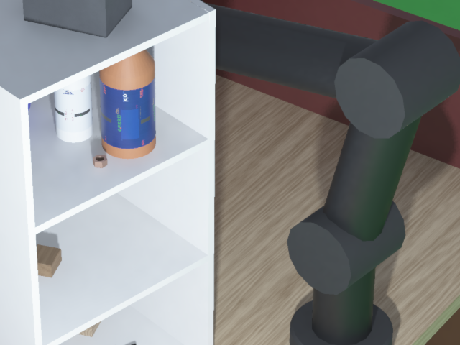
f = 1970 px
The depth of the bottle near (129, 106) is 2.4 m.
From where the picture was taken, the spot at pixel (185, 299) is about 2.6 m away.
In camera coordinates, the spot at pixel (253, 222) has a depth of 2.9 m.
